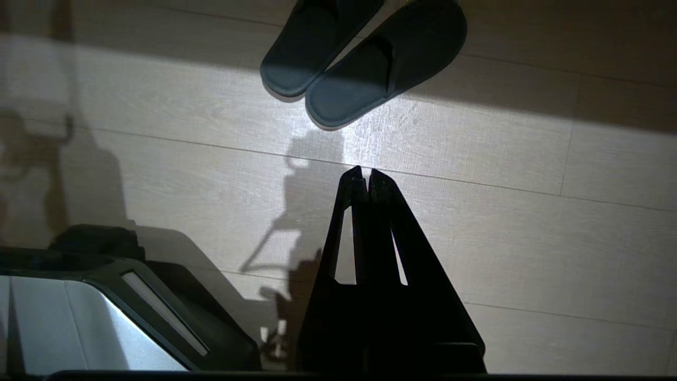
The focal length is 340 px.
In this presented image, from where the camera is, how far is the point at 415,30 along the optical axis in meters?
0.496

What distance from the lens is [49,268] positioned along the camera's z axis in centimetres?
30.8

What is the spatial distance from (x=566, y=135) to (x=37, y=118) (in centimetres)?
83.3

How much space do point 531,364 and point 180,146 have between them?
26.75 inches

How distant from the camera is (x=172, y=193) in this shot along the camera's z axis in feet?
1.763

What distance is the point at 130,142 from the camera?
53.0cm

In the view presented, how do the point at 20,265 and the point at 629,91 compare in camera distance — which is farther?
the point at 629,91

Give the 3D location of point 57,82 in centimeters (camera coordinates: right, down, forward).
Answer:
(-43.3, -16.7, 52.0)

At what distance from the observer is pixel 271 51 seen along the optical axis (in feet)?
1.668

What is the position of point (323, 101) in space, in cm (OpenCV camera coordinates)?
(-2.4, -13.3, 51.1)

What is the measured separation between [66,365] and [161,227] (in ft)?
0.838

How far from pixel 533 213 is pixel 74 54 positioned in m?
0.763

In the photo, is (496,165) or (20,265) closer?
(20,265)

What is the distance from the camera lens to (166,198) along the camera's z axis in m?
0.538

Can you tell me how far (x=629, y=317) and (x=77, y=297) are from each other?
78.2cm

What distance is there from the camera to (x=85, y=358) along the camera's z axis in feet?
0.996

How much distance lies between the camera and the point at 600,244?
0.561m

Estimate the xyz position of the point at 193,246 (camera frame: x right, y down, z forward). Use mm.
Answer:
(-233, 88, 544)

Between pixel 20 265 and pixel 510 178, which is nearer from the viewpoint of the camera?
pixel 20 265

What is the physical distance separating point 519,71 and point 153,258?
654 mm

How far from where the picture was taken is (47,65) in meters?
0.518
